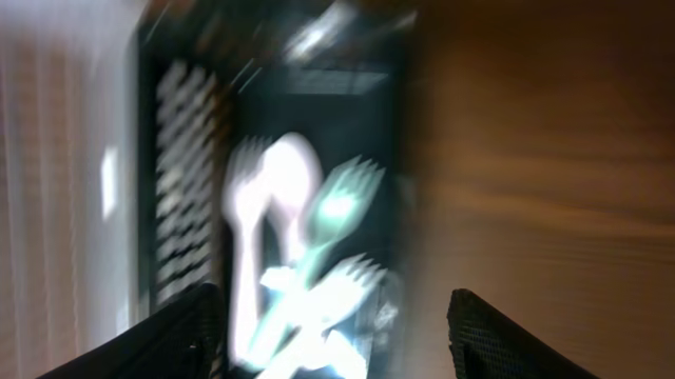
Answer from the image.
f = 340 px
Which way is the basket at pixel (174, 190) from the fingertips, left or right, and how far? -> Left 89 mm
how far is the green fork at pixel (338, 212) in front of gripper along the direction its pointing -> 133 mm
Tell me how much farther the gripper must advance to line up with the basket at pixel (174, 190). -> 99 mm
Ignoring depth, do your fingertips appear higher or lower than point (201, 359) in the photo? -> Higher
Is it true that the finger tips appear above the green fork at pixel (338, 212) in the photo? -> No
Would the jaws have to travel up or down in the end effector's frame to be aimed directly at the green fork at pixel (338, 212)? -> Down
